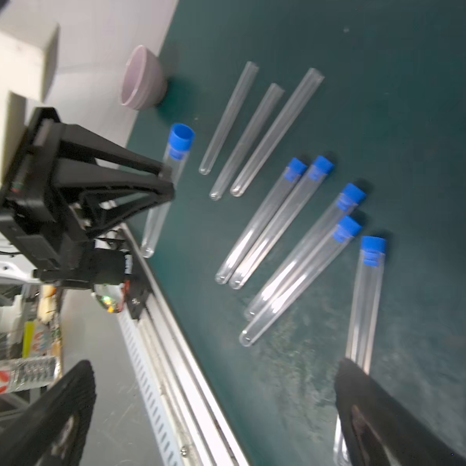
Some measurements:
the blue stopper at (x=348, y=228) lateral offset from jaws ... 11 cm to the right.
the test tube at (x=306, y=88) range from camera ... 28 cm.
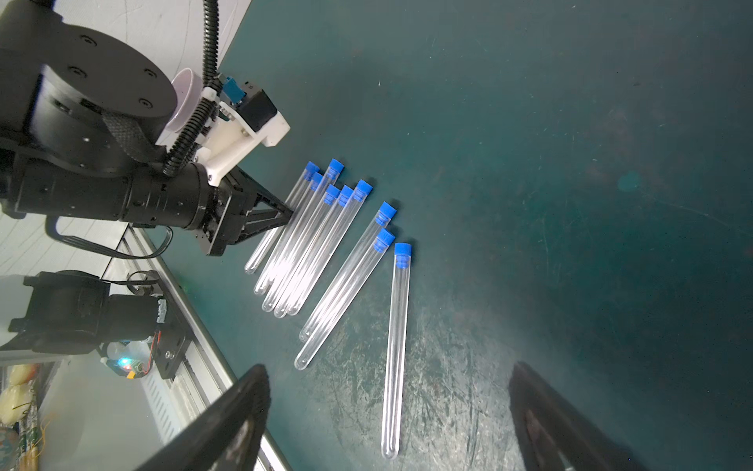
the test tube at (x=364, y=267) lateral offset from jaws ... 2 cm to the left.
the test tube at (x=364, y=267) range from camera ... 27 cm.
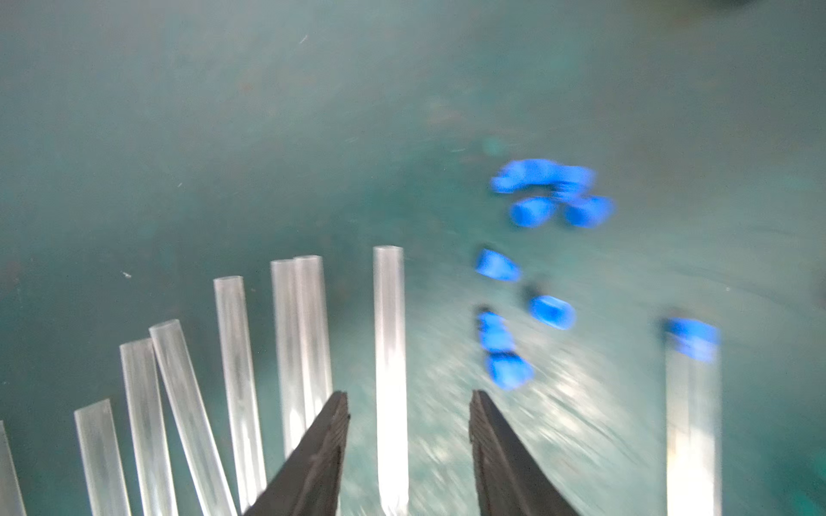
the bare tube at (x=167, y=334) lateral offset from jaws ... 16 cm to the left.
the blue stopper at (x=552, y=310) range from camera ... 18 cm.
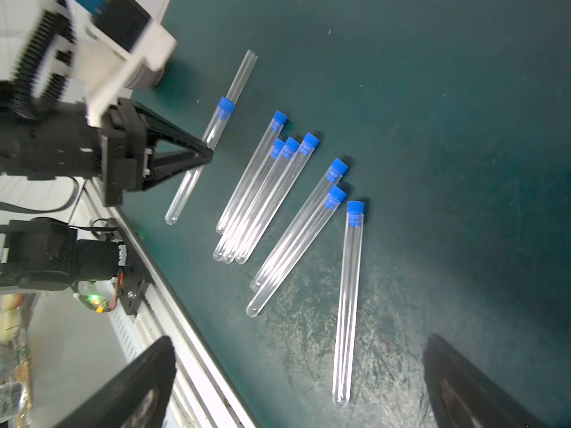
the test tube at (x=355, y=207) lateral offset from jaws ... 5 cm to the right.
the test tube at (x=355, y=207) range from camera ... 23 cm.
